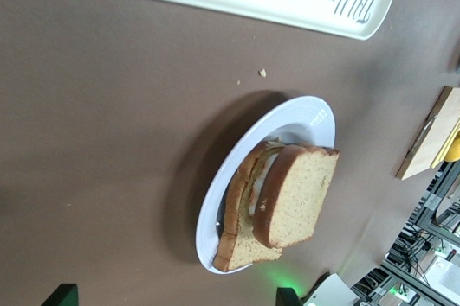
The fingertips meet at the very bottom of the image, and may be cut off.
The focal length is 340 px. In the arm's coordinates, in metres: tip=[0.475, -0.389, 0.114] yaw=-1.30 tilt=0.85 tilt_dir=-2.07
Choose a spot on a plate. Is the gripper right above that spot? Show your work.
Plate: pixel (304, 118)
Spot straight below the gripper: (75, 190)
Gap right in the image ≈ 0.227 m
Gap up in the image ≈ -0.007 m, ignoring height (the point only appears above the landing spot because of the viewpoint)
Image right, in the arm's axes = (cos(yaw), sin(yaw)) = (cos(-1.30), sin(-1.30)) = (0.267, -0.964)
Image up, in the arm's axes = (-sin(yaw), cos(yaw)) = (0.964, 0.267)
Move = gap right × image right + gap up × image up = 0.227 × (0.267, -0.964) + (-0.007) × (0.964, 0.267) = (0.054, -0.221) m
Target = tip + move = (0.475, -0.389) + (0.054, -0.221) = (0.529, -0.610) m
Distance to move = √(0.054² + (-0.221)²) = 0.228 m
Lined up (within 0.02 m)? 0.228 ≥ 0.02, so no
